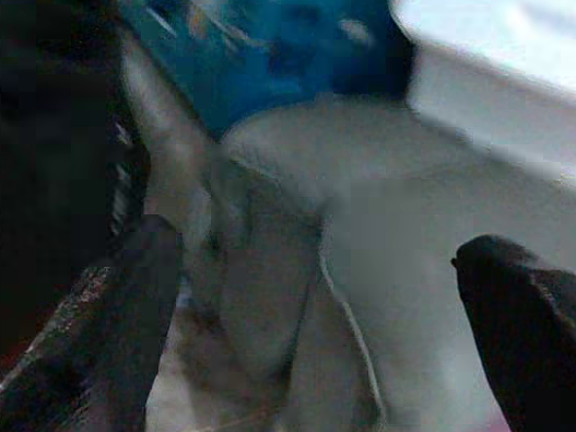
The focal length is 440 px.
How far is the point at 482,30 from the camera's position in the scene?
524 mm

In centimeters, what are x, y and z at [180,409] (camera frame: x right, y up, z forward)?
(-20.8, -37.5, 84.6)

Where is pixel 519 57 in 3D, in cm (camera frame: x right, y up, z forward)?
(26.4, 18.1, 51.4)

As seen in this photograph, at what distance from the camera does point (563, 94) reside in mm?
508

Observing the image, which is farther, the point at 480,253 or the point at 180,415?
the point at 180,415

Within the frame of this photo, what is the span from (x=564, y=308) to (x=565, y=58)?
1.756 ft

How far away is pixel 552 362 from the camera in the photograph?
0.227ft

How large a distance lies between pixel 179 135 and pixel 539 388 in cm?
81.7

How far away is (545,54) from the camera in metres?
0.504

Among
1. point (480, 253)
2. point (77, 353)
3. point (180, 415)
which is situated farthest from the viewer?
point (180, 415)

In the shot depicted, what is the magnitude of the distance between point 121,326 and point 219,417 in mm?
877

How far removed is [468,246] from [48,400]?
8.6 centimetres

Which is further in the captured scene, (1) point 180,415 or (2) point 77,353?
(1) point 180,415

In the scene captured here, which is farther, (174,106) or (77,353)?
(174,106)

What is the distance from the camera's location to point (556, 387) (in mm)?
68

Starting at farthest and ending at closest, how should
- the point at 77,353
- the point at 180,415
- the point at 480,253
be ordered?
the point at 180,415 > the point at 480,253 > the point at 77,353

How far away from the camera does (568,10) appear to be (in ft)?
1.601

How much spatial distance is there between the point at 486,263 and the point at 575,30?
52.4 centimetres

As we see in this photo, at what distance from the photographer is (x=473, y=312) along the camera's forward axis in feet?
0.314

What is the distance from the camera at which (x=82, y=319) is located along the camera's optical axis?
6.4 cm

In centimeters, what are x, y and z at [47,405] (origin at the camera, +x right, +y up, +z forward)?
(-3.1, -2.5, 5.6)

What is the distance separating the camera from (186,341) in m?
0.943

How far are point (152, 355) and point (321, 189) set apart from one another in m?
0.446
